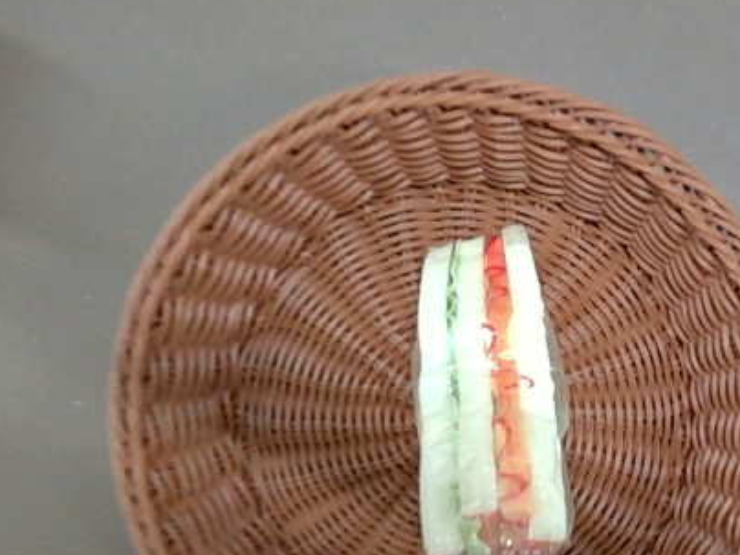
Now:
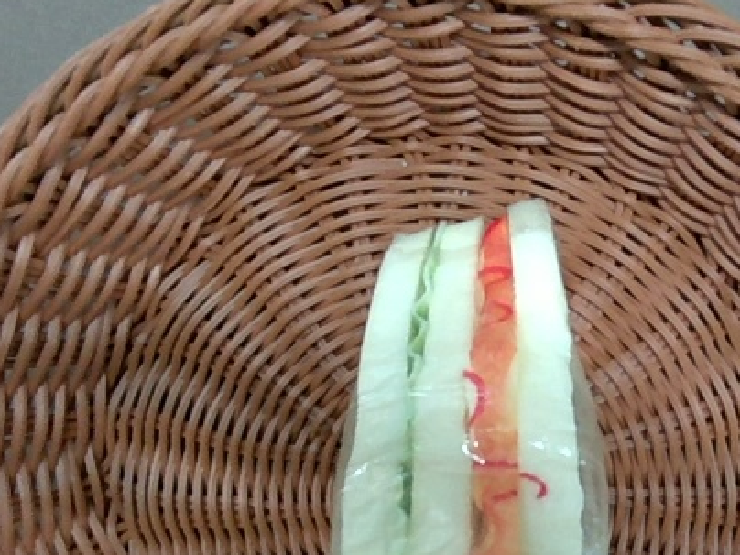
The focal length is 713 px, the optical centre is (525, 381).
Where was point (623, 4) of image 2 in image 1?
[569, 110]
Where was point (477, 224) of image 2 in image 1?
[481, 240]
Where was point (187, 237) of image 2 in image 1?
[293, 250]
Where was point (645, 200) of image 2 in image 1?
[590, 223]
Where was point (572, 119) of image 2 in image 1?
[541, 174]
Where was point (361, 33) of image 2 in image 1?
[411, 126]
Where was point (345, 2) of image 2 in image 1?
[403, 110]
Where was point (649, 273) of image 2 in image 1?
[593, 270]
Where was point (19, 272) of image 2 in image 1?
[199, 273]
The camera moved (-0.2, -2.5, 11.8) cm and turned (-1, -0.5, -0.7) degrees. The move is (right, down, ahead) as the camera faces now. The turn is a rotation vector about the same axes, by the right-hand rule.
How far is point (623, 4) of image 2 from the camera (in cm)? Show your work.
Same point in image 1: (569, 110)
Lens distortion: small
With the camera's turn undone = (569, 110) rotated by (1, 0.5, 0.7) degrees = (579, 96)
Disparity in y = 96 - 4 = 92 px
Pixels from centre = 96 - 381 = -285 px
Depth = (focal length · move down - pixels from centre · move ahead) / disparity = (713 · (-2.5) - (-285) · 11.8) / 92 = (-1782.5 - (-3363)) / 92 = 1580.5 / 92 = 17.2 cm
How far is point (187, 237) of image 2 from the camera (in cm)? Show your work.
Same point in image 1: (293, 250)
Lens distortion: small
With the camera's turn undone = (293, 250) rotated by (1, 0.5, 0.7) degrees = (301, 235)
Disparity in x = 301 - 187 = 114 px
Pixels from centre = 301 - 525 = -224 px
Depth = (focal length · move right - pixels from centre · move ahead) / disparity = (713 · (-0.2) - (-224) · 11.8) / 114 = (-142.6 - (-2643.2)) / 114 = 2500.6 / 114 = 21.9 cm
